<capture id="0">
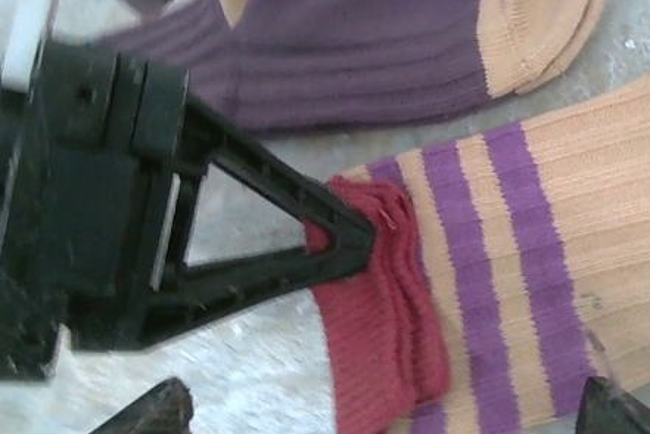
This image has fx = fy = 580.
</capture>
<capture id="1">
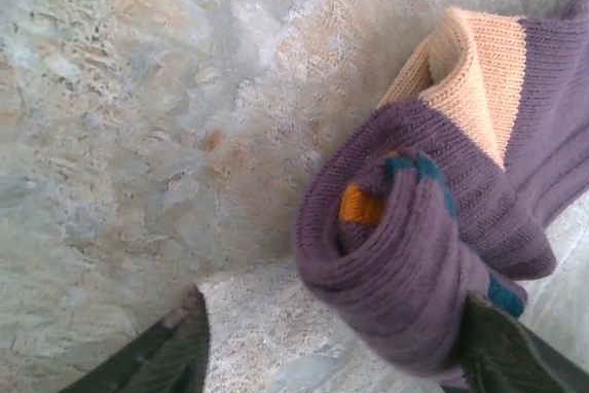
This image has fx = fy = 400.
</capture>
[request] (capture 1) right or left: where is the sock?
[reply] right
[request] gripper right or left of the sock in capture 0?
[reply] left
